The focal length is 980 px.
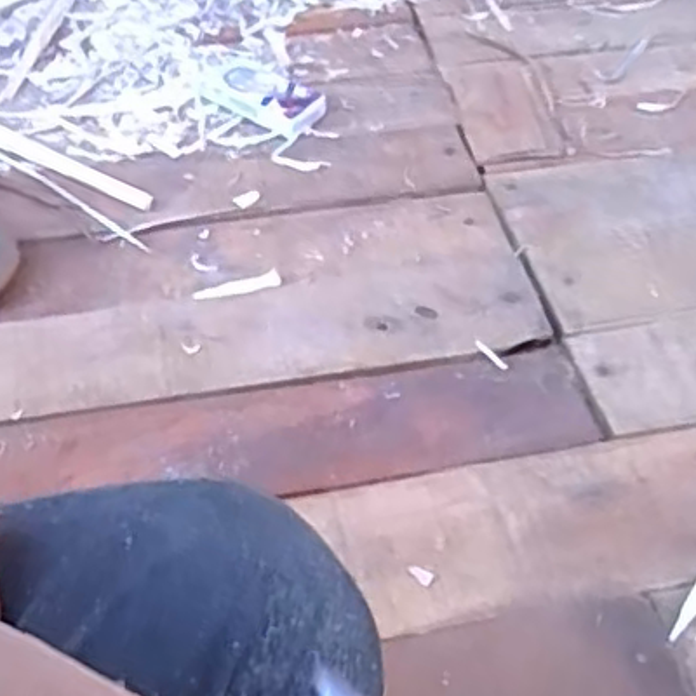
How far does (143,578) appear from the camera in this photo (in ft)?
0.890

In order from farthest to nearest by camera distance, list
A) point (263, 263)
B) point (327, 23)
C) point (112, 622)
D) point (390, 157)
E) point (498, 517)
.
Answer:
point (327, 23)
point (390, 157)
point (263, 263)
point (498, 517)
point (112, 622)

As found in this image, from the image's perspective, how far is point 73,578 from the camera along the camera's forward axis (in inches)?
11.04

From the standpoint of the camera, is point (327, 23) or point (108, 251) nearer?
point (108, 251)

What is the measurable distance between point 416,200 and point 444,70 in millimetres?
184

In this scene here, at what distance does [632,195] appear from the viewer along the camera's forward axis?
0.783m

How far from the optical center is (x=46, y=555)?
0.292 m

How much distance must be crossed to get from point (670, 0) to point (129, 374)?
0.670 meters

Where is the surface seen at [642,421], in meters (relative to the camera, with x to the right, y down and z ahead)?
(0.189, 0.048, 0.633)

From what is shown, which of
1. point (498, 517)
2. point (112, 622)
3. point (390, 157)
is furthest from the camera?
point (390, 157)

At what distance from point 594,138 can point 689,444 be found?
31.9 cm

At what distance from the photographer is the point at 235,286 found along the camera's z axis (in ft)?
2.345

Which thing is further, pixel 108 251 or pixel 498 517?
pixel 108 251

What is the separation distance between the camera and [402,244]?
2.446ft

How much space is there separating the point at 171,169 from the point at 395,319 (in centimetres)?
25.0

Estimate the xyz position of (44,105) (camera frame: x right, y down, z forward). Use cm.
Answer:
(-26.8, -21.3, 86.2)

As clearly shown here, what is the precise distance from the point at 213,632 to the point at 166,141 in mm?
630

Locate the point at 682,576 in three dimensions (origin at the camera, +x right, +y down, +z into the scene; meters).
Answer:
(0.188, 0.129, 0.553)

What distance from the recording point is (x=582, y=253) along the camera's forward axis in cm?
73.8

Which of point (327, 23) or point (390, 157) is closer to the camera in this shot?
point (390, 157)

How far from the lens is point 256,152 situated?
2.707ft

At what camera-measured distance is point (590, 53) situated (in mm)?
921

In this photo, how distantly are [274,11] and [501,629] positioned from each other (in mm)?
668
